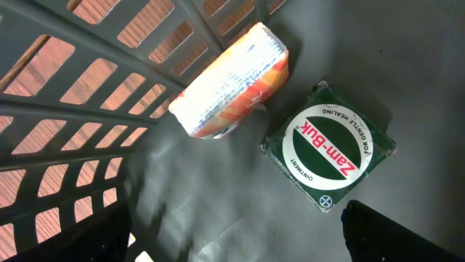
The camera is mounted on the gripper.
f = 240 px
Prompt: left or right of the jaws: the teal packet
Response: right

Prompt: how far do the fingers have to go forward to get to the teal packet
Measure in cm. No need to be exact.
Response: 6

